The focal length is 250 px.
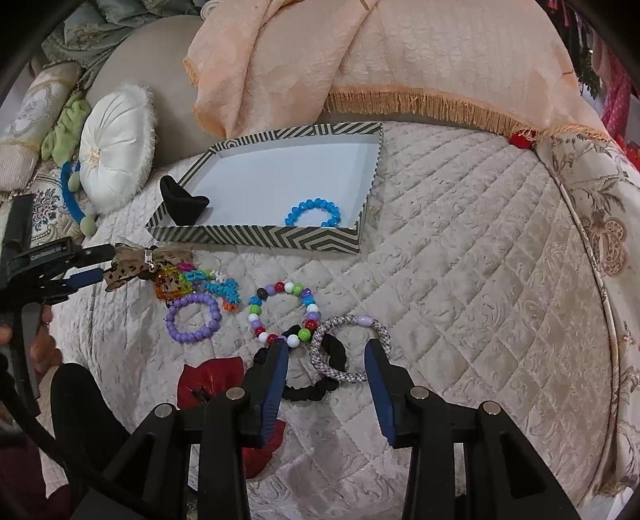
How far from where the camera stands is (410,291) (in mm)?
200

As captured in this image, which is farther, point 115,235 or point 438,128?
point 115,235

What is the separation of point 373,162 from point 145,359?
0.38m

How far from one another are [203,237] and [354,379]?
0.24m

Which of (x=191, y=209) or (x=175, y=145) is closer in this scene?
(x=191, y=209)

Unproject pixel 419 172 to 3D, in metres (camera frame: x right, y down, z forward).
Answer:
(0.126, -0.145, 0.280)

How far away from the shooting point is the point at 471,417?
0.07 metres

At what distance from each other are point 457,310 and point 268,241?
0.633 feet

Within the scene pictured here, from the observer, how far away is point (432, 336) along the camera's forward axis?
6.88 inches

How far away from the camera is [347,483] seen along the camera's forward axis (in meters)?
0.13

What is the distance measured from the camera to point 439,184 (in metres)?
0.26

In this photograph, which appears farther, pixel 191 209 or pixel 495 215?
pixel 191 209

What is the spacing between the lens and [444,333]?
6.82 inches

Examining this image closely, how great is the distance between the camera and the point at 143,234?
1.222 feet

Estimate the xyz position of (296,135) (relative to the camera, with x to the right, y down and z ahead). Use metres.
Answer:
(-0.042, -0.247, 0.355)

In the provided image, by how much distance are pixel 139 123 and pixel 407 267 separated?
67.5 centimetres

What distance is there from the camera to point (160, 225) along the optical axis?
33.2cm

